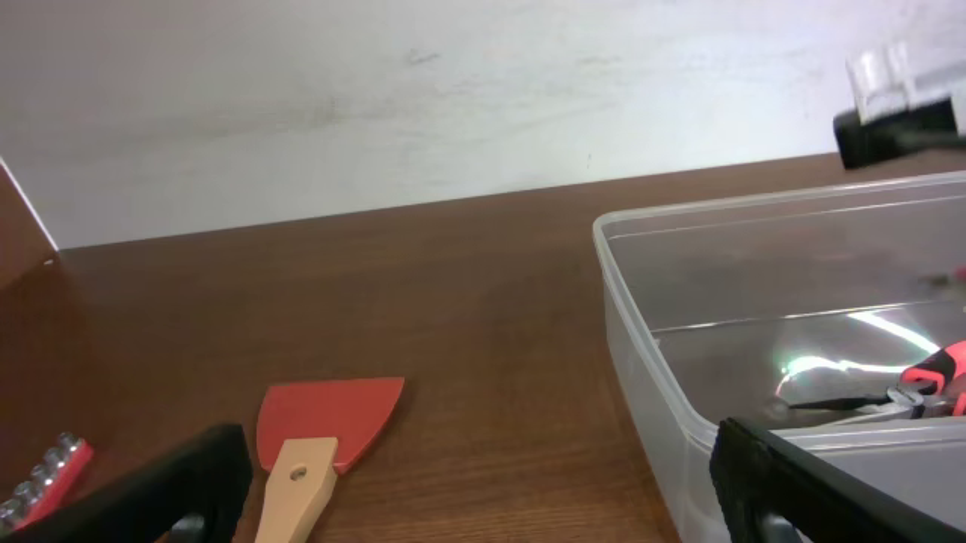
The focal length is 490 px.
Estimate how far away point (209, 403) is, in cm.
35.7
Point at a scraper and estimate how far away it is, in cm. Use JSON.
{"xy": [323, 417], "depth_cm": 31.3}
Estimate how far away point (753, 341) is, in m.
0.347
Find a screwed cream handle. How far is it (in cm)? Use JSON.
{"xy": [299, 484], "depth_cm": 27.0}
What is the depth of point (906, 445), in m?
0.178
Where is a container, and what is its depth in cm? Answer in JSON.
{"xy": [773, 306], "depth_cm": 35.8}
